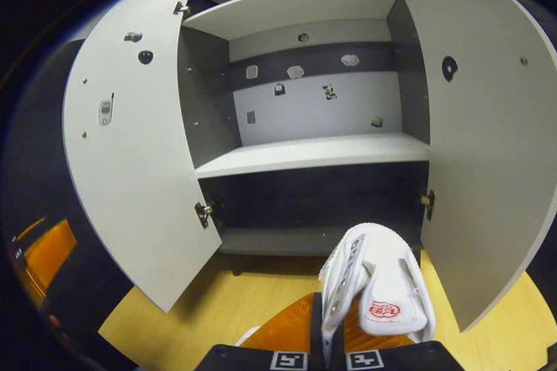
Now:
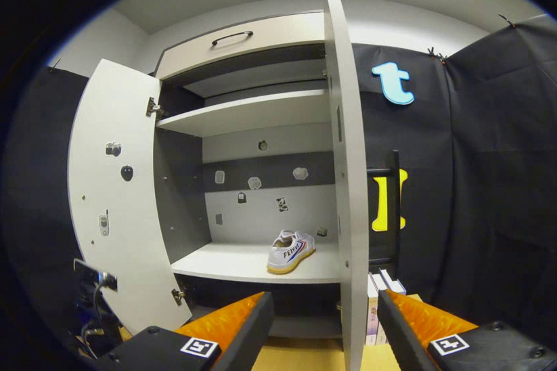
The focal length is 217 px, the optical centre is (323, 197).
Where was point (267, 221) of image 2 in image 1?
[311, 112]
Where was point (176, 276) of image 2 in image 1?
[201, 183]
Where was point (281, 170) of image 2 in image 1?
[327, 57]
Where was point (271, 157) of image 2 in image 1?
[313, 47]
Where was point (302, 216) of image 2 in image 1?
[353, 105]
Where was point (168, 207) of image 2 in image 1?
[191, 100]
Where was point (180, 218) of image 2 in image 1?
[206, 113]
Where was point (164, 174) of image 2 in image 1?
[189, 65]
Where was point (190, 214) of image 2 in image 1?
[218, 111]
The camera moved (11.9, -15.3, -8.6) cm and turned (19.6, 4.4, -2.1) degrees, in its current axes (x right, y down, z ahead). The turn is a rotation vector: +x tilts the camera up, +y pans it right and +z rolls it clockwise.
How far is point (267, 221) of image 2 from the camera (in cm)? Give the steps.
In image 1: (311, 112)
Lens distortion: too large to triangulate
Depth ~ 72.9 cm
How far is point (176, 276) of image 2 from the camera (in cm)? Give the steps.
In image 1: (201, 183)
Lens distortion: too large to triangulate
Depth ~ 47.8 cm
